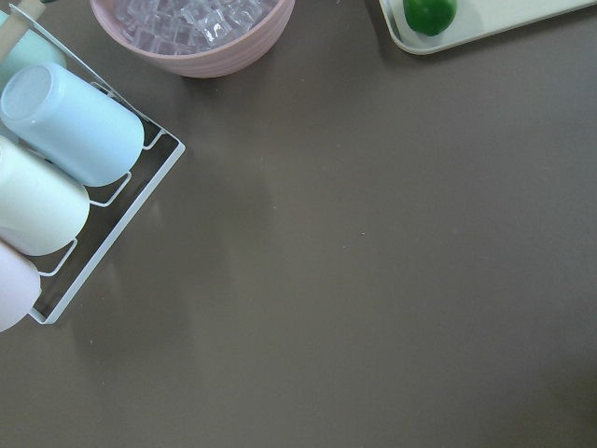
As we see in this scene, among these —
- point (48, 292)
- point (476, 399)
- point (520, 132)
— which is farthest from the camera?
point (48, 292)

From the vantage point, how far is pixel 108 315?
1.414 feet

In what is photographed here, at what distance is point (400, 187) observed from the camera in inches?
16.44

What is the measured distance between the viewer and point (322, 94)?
447 mm

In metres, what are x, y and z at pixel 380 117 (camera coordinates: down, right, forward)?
(-0.109, 0.081, 0.434)

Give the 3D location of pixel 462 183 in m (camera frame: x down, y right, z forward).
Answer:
(-0.041, 0.154, 0.411)

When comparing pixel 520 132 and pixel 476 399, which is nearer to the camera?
pixel 476 399

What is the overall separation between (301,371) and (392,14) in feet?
1.203

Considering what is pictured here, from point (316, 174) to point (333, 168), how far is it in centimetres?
1.7

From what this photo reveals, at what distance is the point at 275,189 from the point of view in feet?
1.423

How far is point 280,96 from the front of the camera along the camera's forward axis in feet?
1.484

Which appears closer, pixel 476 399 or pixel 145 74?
pixel 476 399

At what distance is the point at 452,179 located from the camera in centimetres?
41.3

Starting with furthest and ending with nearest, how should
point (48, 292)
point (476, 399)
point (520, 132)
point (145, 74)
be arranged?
point (145, 74) > point (48, 292) > point (520, 132) > point (476, 399)

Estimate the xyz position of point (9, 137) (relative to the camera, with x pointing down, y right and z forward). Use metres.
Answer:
(-0.066, -0.216, 0.323)

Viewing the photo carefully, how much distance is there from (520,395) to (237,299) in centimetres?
26.4

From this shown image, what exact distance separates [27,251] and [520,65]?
1.566 ft

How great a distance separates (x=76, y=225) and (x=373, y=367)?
0.925 feet

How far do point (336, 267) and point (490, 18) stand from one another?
29.5cm

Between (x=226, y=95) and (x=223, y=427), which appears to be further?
(x=226, y=95)

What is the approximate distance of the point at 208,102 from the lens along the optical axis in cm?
46.2

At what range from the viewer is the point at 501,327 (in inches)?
15.04

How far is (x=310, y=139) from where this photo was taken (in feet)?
1.440
